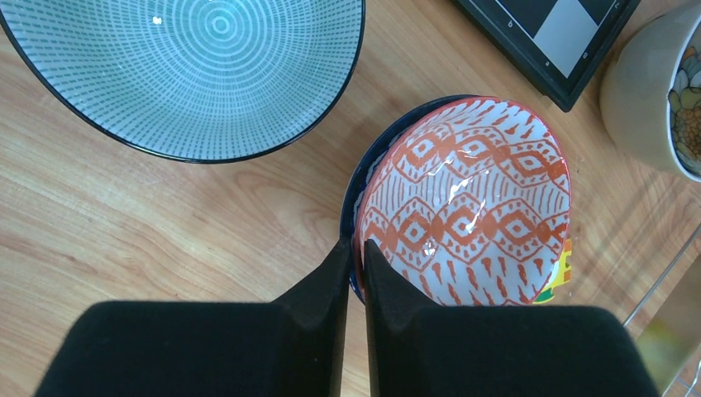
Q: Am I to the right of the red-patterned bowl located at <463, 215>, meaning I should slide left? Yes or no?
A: No.
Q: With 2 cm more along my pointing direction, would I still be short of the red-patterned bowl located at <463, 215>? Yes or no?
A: Yes.
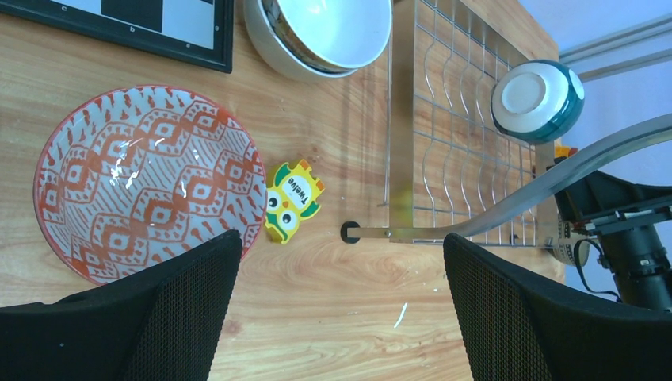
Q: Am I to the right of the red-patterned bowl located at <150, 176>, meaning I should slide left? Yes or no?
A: Yes.
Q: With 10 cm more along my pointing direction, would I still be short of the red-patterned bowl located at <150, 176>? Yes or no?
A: No.
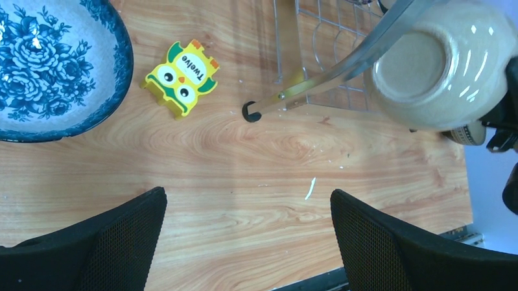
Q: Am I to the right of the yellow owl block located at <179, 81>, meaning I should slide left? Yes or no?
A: Yes.
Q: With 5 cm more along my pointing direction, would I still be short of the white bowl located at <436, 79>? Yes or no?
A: Yes.
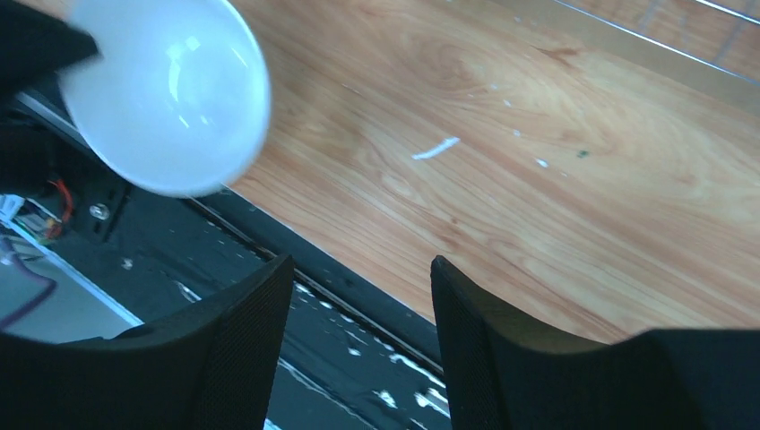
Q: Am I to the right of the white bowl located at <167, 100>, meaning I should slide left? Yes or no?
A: Yes.
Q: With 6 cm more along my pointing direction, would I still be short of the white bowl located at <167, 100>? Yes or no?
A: Yes.
